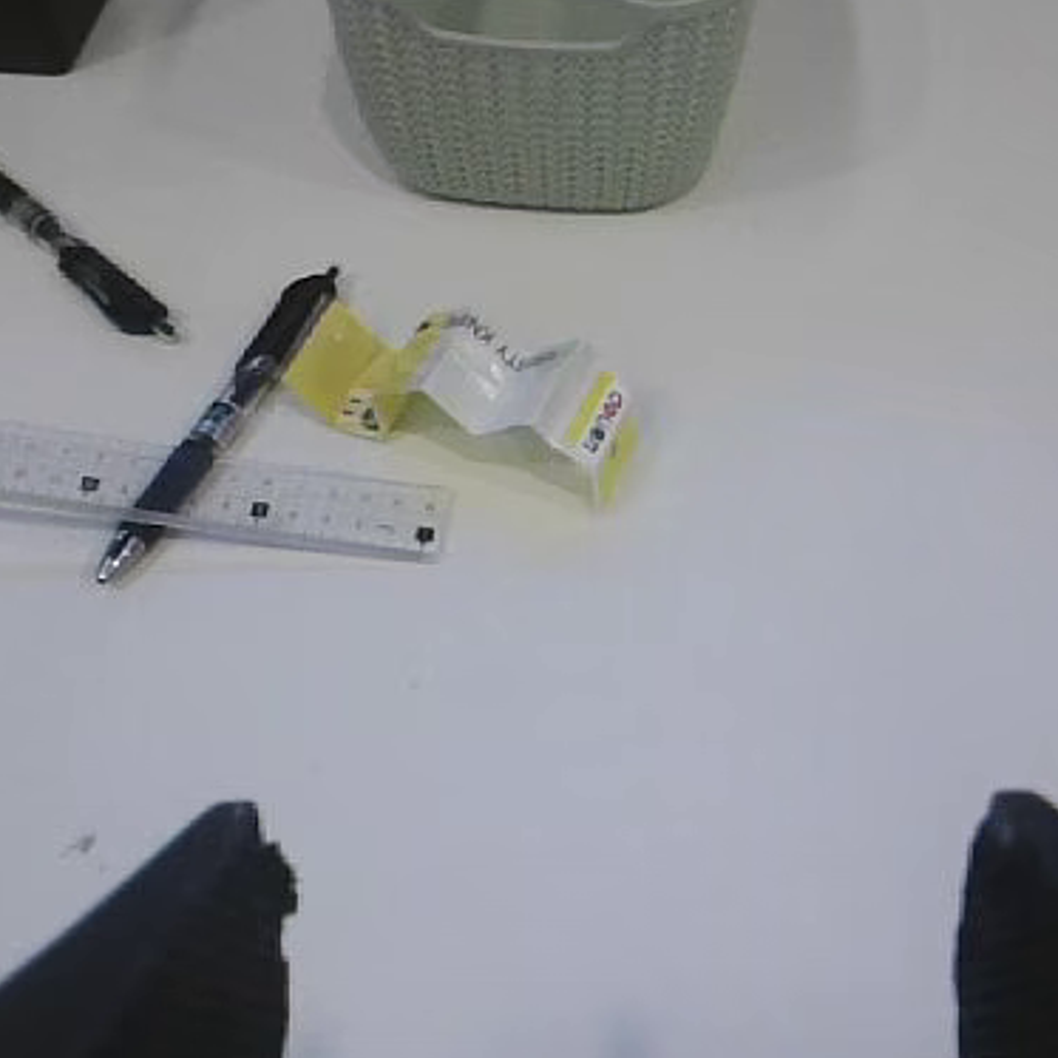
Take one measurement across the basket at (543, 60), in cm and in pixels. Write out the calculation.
Real size ≈ 13.6 cm
Edge pixels: (347, 65), (738, 65)
Apparent size = 738 − 347 = 391 px
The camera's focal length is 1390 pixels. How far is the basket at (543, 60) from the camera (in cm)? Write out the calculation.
Depth = focal length × real size ÷ apparent size = 1390 × 13.6 ÷ 391 = 48.3 cm
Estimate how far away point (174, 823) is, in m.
0.36
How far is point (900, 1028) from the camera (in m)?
0.34
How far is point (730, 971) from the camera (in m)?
0.34
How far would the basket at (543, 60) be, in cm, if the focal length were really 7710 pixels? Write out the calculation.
Depth = focal length × real size ÷ apparent size = 7710 × 13.6 ÷ 391 = 268.2 cm
